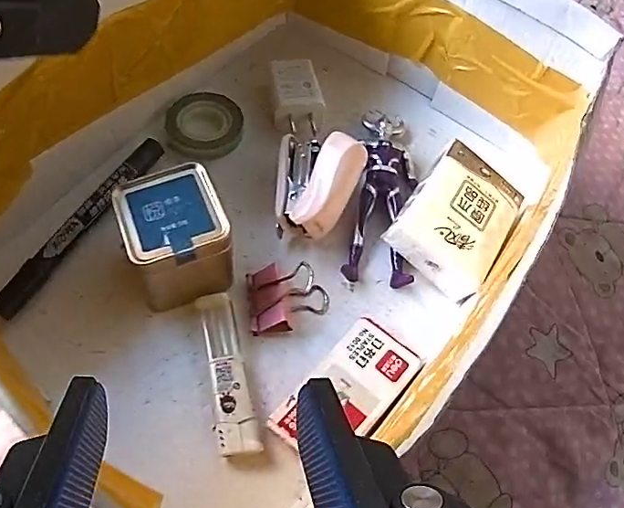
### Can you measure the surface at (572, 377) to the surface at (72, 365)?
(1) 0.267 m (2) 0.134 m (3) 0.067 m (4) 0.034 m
1

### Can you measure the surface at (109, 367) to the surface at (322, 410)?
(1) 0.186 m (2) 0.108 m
1

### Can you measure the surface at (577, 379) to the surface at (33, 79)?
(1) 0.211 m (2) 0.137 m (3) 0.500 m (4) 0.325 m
4

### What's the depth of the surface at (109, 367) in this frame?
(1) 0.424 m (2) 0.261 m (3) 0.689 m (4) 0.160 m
2

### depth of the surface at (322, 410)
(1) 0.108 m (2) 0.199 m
1

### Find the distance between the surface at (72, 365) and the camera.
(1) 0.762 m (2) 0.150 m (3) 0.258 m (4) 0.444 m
3

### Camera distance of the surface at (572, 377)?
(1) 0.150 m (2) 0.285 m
2

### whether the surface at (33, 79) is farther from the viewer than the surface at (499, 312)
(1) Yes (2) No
1

